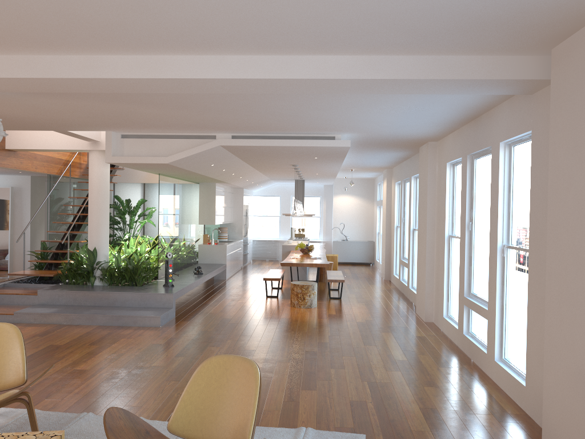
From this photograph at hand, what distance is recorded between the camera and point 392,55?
12.3ft

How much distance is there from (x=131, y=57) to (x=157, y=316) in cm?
410

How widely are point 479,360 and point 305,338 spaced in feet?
7.00

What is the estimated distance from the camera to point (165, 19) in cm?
312

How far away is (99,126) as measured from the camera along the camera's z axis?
21.8 feet

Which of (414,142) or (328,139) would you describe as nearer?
(328,139)

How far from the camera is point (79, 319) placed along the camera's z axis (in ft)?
23.1

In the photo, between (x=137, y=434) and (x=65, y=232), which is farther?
(x=65, y=232)

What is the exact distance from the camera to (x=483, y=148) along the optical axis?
541 centimetres

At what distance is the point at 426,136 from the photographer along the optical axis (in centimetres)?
710

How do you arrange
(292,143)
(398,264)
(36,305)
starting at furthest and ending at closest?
(398,264) > (36,305) > (292,143)

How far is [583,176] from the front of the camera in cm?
310

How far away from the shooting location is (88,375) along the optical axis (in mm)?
4937

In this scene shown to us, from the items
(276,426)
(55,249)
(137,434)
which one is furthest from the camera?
(55,249)

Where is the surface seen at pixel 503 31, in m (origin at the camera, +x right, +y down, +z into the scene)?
(1.35, -1.20, 3.23)

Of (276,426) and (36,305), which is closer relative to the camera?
(276,426)

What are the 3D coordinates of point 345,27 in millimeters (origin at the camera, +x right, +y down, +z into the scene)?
(334, -1214, 3199)

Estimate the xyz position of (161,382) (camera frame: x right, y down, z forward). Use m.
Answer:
(-1.23, 1.53, 4.76)

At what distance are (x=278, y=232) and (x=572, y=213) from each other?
46.0 feet

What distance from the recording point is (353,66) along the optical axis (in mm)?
3778

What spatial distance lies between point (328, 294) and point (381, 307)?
1.53 meters

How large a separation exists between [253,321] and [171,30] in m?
4.98

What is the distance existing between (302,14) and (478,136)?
3285mm
